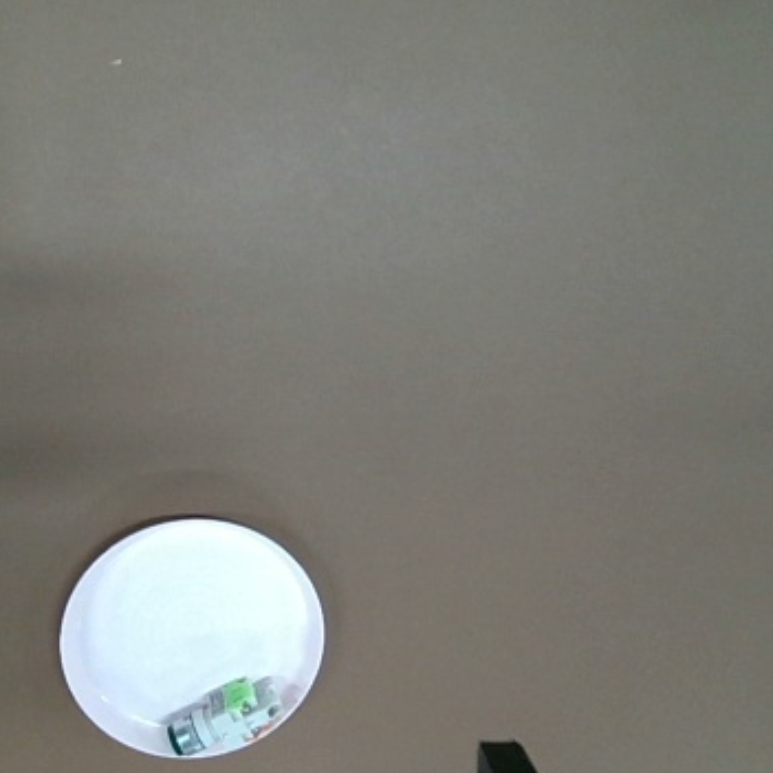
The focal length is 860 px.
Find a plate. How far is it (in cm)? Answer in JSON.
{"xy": [197, 602], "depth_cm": 60.4}
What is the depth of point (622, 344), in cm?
60.1
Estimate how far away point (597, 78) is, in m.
0.551
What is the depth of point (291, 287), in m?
0.559
